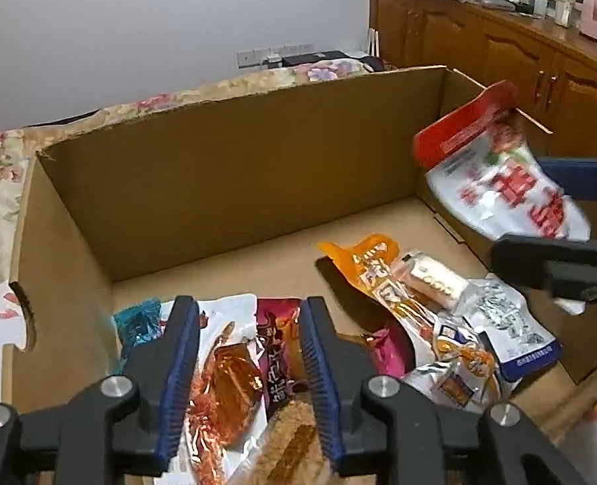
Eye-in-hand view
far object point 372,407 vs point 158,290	point 158,290
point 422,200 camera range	355 mm
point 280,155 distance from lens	274 mm
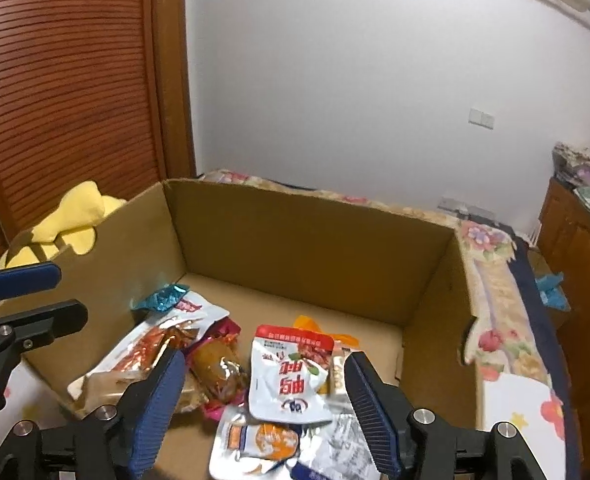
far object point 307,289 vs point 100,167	point 100,167
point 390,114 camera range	1670 mm
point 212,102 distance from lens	1967 mm
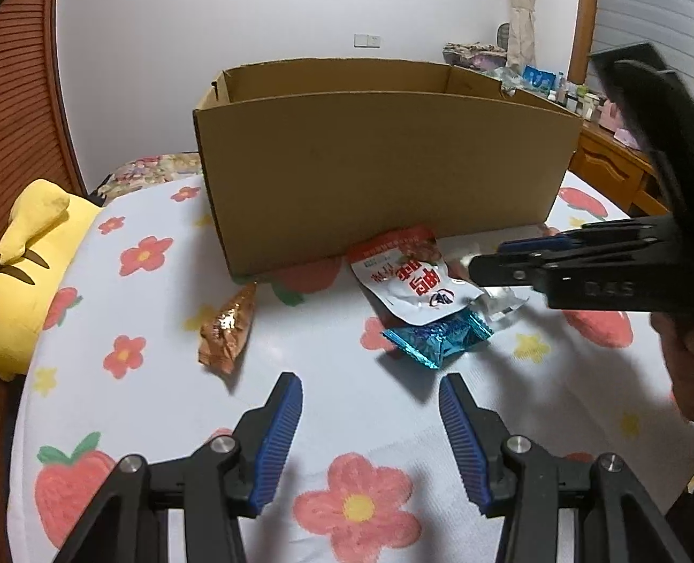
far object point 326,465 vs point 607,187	point 607,187
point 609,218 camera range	320 mm
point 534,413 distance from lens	151 mm
